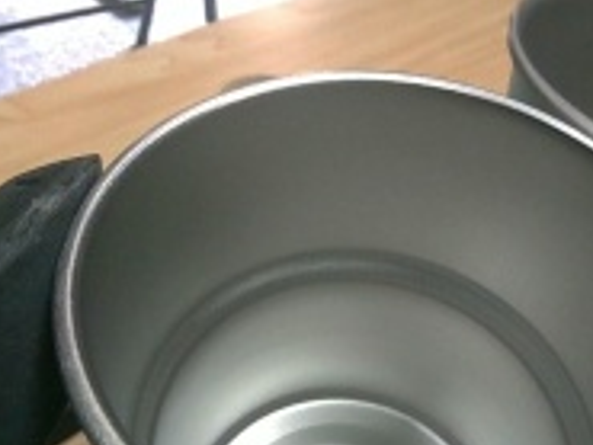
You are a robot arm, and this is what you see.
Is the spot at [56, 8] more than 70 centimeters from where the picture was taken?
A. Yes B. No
A
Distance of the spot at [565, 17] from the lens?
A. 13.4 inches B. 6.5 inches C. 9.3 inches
B
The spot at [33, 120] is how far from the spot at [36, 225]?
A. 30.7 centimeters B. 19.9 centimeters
A
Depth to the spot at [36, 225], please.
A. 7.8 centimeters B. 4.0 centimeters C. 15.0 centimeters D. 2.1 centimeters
A
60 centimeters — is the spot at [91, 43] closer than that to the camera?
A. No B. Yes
A
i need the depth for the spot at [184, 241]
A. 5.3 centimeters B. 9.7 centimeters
B
